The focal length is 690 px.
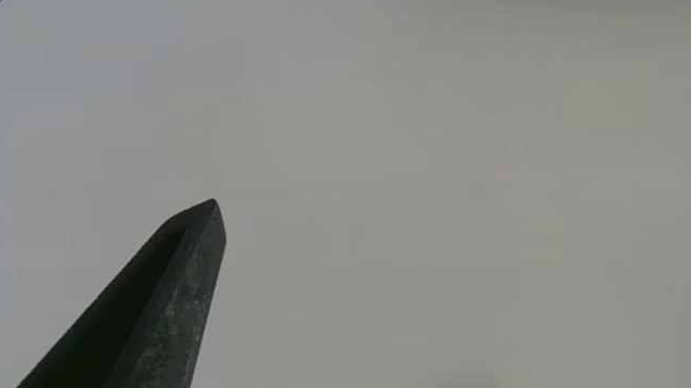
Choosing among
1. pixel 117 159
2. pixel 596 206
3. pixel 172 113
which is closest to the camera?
pixel 596 206

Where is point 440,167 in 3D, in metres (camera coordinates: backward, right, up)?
(-0.284, 0.040, 0.011)

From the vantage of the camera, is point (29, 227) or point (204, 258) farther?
point (29, 227)

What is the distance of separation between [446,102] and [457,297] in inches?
4.66

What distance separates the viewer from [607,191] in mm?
264

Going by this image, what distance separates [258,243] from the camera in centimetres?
25.8

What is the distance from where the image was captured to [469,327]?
0.721 ft

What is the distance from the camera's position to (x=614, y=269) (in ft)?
0.763

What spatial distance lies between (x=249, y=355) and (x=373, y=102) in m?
0.146

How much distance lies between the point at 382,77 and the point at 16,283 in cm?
18.1

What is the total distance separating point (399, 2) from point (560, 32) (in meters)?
0.094

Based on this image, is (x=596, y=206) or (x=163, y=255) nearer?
(x=163, y=255)

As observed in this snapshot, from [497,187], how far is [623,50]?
5.11 inches

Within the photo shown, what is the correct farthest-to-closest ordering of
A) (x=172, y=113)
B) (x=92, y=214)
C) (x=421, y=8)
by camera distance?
(x=421, y=8)
(x=172, y=113)
(x=92, y=214)

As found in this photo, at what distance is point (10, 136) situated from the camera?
32.4 centimetres

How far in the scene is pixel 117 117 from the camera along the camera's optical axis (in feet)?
1.083

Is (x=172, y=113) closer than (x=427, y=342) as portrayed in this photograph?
No

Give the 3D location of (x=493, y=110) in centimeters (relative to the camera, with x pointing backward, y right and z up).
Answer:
(-31.2, 6.8, 3.8)

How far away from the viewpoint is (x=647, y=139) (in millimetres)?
287

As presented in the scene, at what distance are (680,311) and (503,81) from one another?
151mm

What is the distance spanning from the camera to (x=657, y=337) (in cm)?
20.9

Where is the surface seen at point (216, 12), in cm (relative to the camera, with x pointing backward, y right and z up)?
(-40.5, -7.0, 10.1)

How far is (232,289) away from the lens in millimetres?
242
